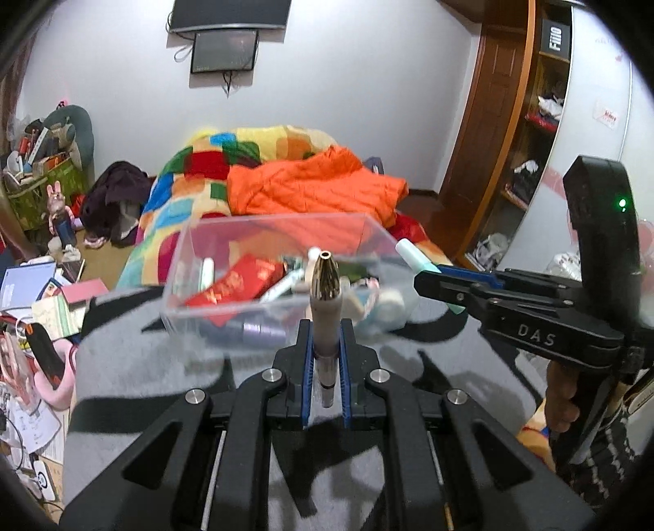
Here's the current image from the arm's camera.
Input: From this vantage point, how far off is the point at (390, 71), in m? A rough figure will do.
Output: About 1.47 meters from the camera.
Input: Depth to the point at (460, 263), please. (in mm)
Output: Approximately 1528 millimeters.
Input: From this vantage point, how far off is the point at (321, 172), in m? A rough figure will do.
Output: That's 0.69 meters.
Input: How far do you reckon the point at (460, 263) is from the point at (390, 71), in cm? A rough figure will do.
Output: That's roughly 153 centimeters.
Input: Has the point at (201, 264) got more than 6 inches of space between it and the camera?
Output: yes
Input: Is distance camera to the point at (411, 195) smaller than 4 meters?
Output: yes
